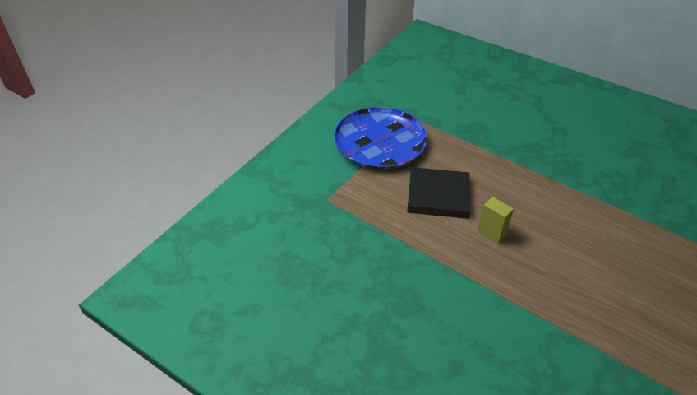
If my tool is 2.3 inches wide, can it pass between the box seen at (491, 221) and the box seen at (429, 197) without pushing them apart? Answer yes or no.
No.
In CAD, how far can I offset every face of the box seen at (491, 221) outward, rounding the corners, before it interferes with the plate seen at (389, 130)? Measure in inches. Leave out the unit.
7.7
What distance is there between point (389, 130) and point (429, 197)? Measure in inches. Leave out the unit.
8.9
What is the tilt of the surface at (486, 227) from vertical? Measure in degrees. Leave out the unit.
0
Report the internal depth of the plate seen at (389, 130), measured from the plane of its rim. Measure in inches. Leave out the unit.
0.7
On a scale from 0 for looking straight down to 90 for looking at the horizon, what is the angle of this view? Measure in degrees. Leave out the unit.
44
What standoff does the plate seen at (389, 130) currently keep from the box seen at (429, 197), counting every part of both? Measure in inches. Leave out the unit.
0.5
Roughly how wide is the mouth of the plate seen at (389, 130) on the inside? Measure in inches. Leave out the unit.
7.5
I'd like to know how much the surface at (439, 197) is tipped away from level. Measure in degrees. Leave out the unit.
0
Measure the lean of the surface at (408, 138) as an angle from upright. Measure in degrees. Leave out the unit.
90
